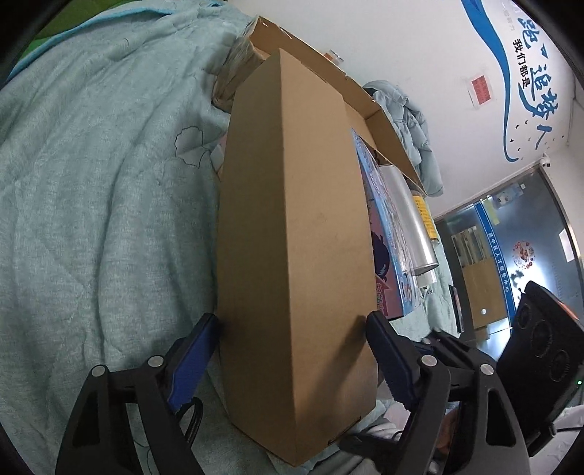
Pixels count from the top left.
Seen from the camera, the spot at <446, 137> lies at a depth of 1.204 metres.
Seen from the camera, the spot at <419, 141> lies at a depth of 0.682 metres.
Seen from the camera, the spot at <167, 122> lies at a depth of 0.156 metres.
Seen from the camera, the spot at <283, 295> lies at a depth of 0.088 metres.
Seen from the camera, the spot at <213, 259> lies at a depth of 0.147 metres.
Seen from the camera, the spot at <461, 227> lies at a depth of 2.177 metres.
